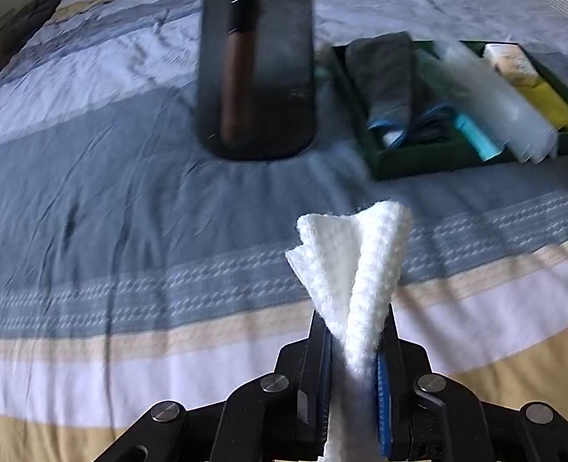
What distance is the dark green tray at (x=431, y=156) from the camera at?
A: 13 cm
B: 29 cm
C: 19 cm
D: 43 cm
B: 29 cm
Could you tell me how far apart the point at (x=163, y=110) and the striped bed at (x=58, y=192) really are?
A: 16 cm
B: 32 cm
A: 16 cm
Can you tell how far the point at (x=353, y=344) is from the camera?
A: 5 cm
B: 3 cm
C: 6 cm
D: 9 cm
D: 9 cm
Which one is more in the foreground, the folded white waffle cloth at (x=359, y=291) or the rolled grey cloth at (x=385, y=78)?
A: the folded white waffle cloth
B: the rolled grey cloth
A: the folded white waffle cloth
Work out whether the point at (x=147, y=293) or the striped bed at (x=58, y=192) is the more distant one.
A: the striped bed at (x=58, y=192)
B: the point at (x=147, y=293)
A: the striped bed at (x=58, y=192)
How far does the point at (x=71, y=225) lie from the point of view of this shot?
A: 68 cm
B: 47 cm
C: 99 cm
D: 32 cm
D: 32 cm
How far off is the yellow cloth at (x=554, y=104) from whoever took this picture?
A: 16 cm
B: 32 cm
B: 32 cm
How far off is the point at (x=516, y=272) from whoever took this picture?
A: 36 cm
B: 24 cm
B: 24 cm
